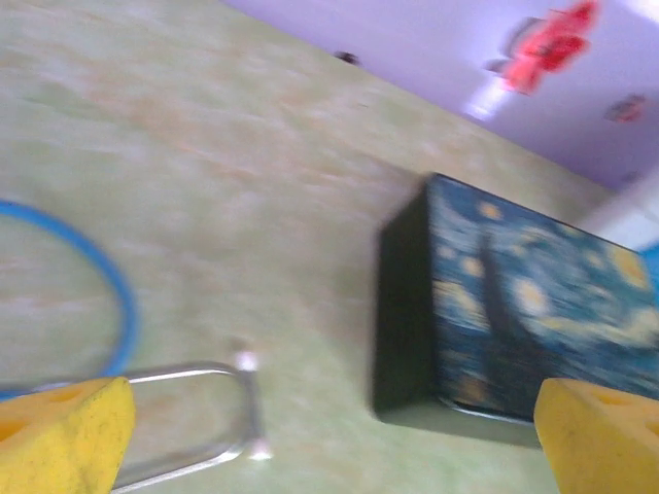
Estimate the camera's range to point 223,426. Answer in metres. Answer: I'd estimate 0.252m.
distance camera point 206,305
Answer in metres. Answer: Approximately 0.284m.
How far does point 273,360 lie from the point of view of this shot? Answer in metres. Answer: Depth: 0.285m.
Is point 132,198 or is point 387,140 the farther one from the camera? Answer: It's point 387,140.
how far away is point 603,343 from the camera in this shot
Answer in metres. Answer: Point 603,343 sits about 0.303m away.
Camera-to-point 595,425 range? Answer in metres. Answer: Roughly 0.075m.
